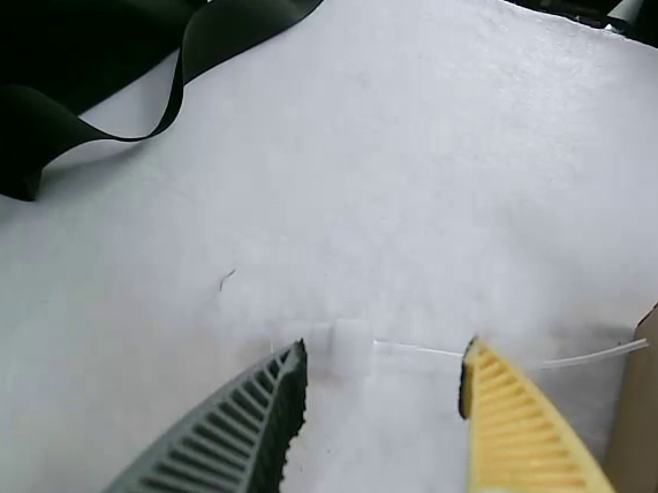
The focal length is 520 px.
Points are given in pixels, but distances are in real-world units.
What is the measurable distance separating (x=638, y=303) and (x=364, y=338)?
13.2 cm

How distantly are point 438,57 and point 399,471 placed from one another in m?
0.237

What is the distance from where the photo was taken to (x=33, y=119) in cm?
25.0

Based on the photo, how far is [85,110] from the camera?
290 millimetres

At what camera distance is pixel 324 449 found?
20.0 centimetres

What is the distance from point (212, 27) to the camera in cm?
29.9

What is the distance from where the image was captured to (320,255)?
0.797 ft

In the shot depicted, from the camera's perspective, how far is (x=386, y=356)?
0.220 metres

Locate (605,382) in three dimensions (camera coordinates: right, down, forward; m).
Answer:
(0.118, 0.058, 0.222)

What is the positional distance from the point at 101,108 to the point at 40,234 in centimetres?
8.1

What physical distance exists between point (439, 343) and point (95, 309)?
0.485 ft

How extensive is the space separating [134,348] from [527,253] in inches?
7.20

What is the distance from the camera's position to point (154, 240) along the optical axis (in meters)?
0.242

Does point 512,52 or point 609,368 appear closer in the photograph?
point 609,368

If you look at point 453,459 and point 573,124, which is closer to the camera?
point 453,459

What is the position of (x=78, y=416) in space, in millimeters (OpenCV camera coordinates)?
(-96, 65, 203)

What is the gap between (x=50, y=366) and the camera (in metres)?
0.211

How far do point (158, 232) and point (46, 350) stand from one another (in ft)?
0.220

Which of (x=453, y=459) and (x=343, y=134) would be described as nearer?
(x=453, y=459)

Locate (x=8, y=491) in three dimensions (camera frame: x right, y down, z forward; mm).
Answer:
(-114, 87, 188)

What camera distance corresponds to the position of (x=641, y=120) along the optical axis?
30.5 centimetres
